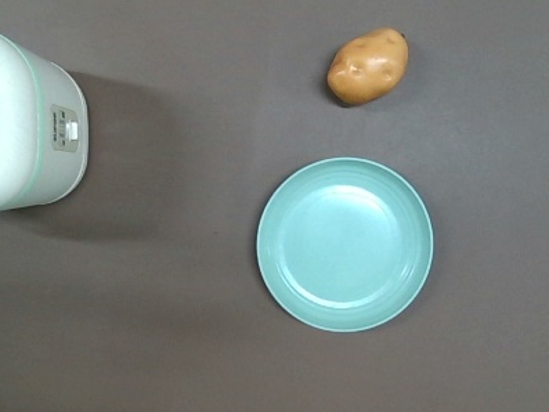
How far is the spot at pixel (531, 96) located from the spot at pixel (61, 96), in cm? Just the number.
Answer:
50.8
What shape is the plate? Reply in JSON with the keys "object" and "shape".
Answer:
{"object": "plate", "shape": "round"}
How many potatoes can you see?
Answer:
You can see one potato.
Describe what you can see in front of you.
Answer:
A mint-green plate, a potato and part of a white appliance with a small control panel sit on a plain grey-brown surface.
